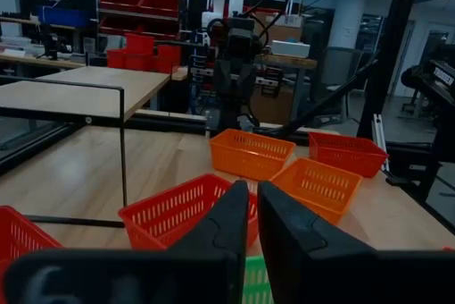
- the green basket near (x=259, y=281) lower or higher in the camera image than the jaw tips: lower
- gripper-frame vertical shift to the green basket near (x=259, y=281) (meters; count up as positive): -0.157
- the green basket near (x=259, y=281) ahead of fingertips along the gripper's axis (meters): 0.115
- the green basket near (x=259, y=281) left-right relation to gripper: right
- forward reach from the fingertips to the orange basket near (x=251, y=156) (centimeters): 39.4
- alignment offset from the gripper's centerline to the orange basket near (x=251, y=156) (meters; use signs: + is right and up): (0.026, -0.142)
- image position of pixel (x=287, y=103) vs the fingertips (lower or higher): higher
